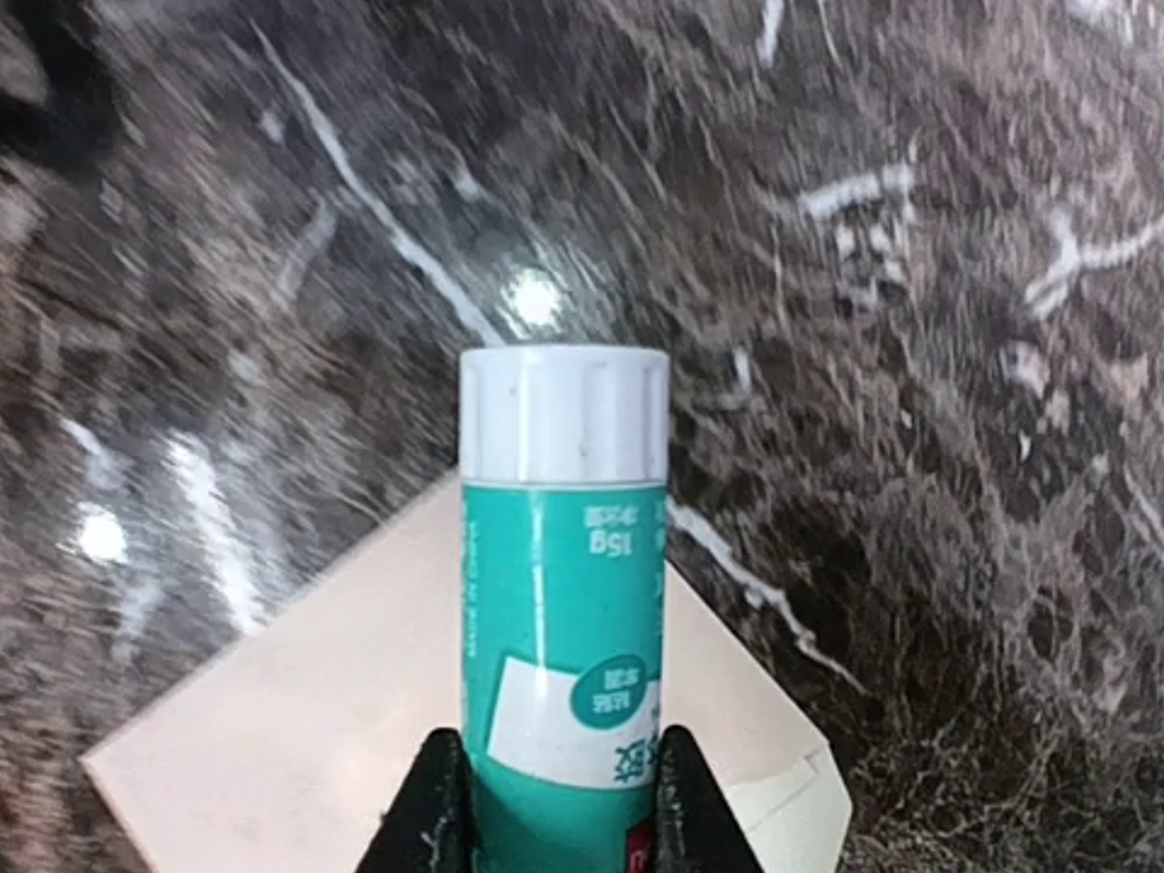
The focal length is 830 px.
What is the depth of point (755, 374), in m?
0.211
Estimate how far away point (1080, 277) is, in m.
0.213
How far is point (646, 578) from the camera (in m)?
0.084
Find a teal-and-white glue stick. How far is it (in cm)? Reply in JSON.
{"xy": [563, 425], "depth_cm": 8.3}
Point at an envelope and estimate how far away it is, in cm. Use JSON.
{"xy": [250, 786], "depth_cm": 18.1}
